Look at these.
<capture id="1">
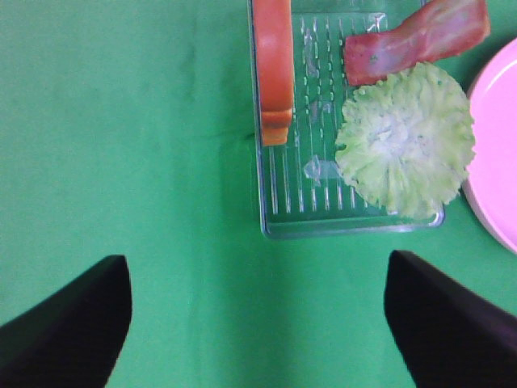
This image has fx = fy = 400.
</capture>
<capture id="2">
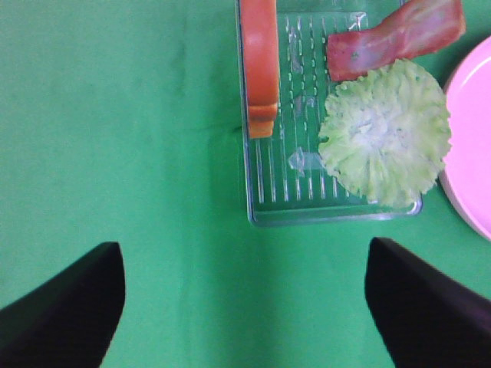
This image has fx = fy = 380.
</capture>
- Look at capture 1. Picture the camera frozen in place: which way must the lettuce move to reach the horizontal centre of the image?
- left
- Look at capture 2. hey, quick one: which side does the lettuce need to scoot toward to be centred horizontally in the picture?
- left
